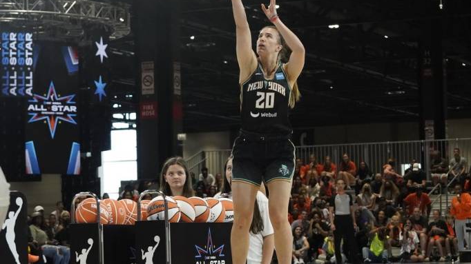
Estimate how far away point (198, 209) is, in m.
7.344
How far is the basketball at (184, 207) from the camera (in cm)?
729.3
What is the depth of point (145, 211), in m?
7.699
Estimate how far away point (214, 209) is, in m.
7.422
